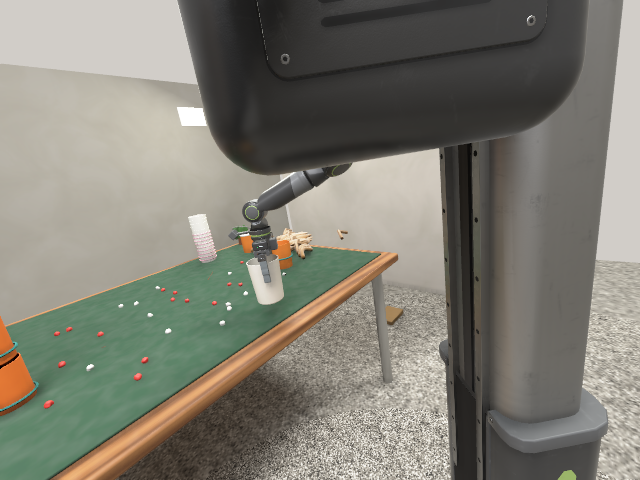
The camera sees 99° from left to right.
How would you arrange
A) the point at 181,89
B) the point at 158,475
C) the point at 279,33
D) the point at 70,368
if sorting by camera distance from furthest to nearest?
1. the point at 181,89
2. the point at 158,475
3. the point at 70,368
4. the point at 279,33

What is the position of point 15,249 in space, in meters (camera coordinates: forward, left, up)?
(1.957, 2.177, -0.068)

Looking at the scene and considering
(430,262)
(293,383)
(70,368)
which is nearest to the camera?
(70,368)

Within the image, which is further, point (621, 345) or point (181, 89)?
point (181, 89)

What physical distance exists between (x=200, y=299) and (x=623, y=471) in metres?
1.683

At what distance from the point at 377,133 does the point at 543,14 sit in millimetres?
79

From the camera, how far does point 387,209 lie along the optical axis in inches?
95.13

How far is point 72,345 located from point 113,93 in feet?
7.563

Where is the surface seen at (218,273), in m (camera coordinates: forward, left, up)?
(1.428, 0.529, -0.175)

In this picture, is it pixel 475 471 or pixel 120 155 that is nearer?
pixel 475 471

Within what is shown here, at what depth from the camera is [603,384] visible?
1.302m

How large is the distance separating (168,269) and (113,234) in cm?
116.7

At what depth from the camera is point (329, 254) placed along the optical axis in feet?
4.731

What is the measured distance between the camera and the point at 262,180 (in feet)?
11.498

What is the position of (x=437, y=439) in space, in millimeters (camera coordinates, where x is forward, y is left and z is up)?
(1178, -505, -858)

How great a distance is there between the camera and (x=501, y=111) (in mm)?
128

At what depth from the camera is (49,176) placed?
206.4 cm

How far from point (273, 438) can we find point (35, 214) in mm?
2309

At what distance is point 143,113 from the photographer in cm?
249.2

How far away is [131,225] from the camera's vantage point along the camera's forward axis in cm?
247.3

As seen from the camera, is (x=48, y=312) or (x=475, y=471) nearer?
(x=475, y=471)

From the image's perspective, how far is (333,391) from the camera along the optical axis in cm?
151.4

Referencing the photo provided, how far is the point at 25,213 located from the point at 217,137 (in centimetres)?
279.4
